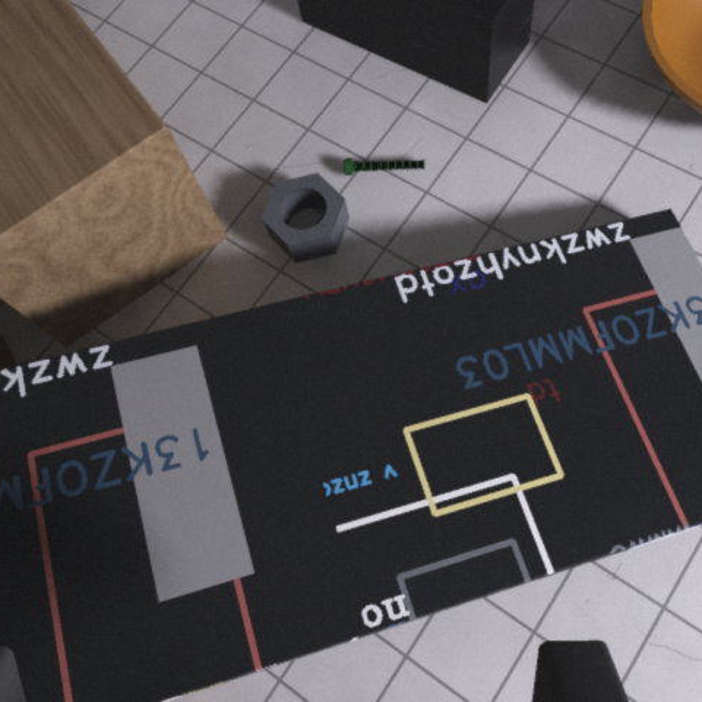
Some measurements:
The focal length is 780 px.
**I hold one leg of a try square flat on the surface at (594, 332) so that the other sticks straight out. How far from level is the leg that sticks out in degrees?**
roughly 79°

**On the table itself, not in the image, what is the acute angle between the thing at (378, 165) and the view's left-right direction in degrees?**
roughly 2°

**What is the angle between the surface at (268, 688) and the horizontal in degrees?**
roughly 0°

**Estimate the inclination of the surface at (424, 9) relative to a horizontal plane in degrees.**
roughly 90°

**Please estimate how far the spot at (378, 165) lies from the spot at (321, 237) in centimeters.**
roughly 3.9 cm

